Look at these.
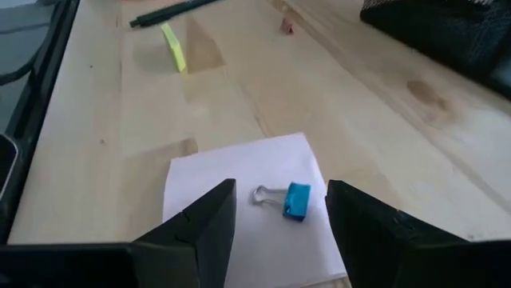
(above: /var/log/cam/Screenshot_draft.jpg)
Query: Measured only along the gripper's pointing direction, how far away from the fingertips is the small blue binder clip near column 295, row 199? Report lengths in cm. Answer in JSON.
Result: {"answer_cm": 0.6}
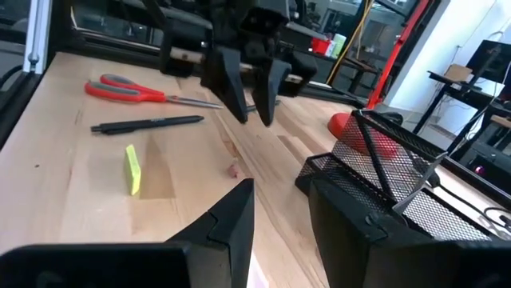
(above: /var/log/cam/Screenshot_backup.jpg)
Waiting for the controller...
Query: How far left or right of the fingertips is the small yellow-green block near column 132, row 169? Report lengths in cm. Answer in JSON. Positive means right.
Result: {"right_cm": -12.1}
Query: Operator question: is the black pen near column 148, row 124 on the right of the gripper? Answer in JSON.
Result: {"answer": false}
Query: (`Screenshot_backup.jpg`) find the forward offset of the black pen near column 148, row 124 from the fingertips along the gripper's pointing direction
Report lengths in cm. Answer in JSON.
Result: {"answer_cm": 20.8}
